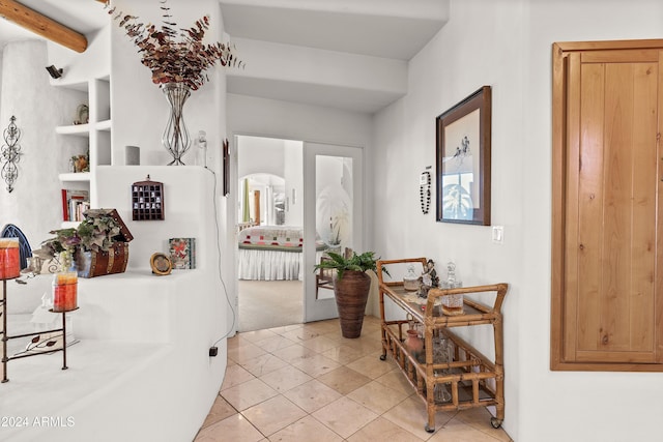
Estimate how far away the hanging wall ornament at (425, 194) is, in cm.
299.7
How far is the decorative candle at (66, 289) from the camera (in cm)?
137.2
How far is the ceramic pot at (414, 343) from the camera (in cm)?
233.4
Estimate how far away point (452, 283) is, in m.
2.062
